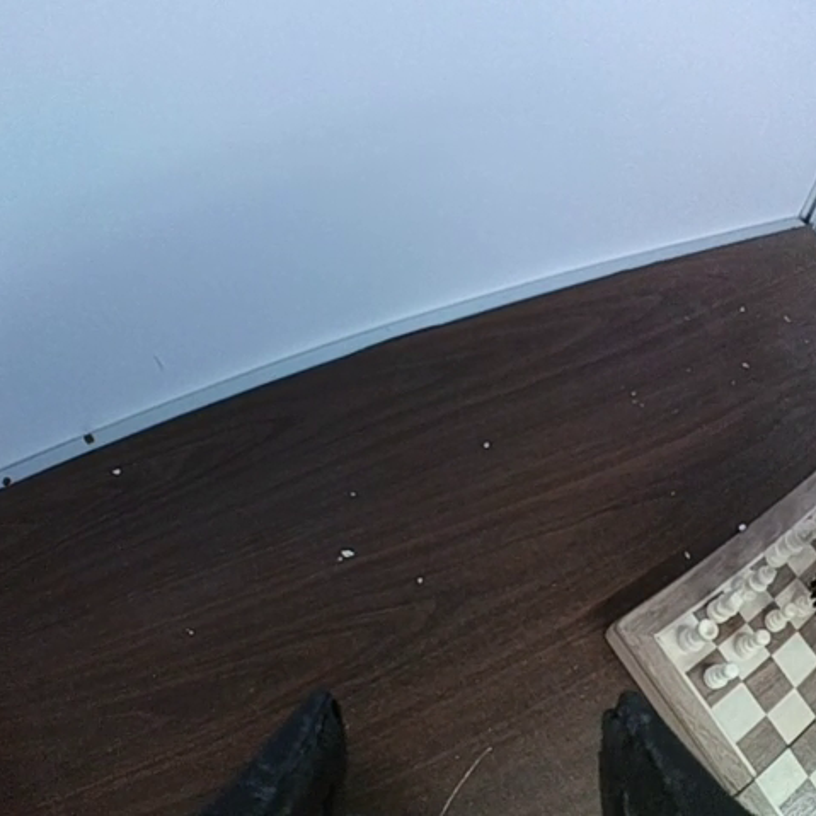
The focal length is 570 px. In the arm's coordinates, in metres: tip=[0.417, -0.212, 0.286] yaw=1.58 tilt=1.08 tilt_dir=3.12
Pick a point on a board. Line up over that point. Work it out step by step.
Board: at (791, 740)
Spot straight below the gripper: (447, 777)
Gap right in the picture: about 0.226 m
Gap up in the picture: about 0.004 m
Picture right, in the arm's axes = (cos(yaw), sin(yaw)) = (cos(1.58), sin(1.58)) = (-0.009, 1.000)
Picture up, in the arm's axes = (-sin(yaw), cos(yaw)) = (-1.000, -0.009)
Move = gap right * picture right + gap up * picture up = 0.226 * (-0.009, 1.000) + 0.004 * (-1.000, -0.009) = (-0.006, 0.226) m
Goal = tip + move = (0.417, -0.212) + (-0.006, 0.226) = (0.411, 0.014) m
Length of the move = sqrt((-0.006)^2 + 0.226^2) = 0.226 m
Lined up before the move (within 0.02 m)? 0.226 >= 0.02, so no
